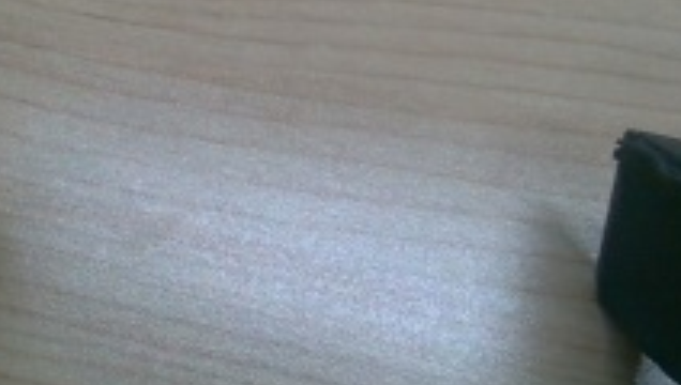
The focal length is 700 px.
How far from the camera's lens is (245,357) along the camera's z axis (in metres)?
0.097

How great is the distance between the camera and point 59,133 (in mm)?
105

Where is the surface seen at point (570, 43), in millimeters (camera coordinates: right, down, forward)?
(39, -26, 125)

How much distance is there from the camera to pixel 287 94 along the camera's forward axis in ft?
0.371

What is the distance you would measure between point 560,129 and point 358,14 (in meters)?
0.038

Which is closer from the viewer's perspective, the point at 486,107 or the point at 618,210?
the point at 618,210

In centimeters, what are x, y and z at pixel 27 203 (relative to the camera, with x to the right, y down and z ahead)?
(-4.7, 0.2, 10.0)

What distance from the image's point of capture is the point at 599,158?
0.385 ft

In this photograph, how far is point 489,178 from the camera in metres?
0.113

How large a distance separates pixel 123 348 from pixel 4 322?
1.7cm

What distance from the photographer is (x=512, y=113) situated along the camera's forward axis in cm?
11.8

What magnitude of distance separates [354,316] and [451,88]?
0.136 feet

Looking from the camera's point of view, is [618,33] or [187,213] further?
[618,33]

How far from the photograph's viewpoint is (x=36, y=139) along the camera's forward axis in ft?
0.340

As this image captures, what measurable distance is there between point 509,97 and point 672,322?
1.78 inches

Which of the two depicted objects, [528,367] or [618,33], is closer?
[528,367]

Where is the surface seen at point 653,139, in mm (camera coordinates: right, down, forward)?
(36, -7, 89)

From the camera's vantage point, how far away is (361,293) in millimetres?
103

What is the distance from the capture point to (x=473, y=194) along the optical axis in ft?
0.367

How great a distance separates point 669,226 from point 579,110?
4.0cm

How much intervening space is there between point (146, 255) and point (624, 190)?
0.208 feet
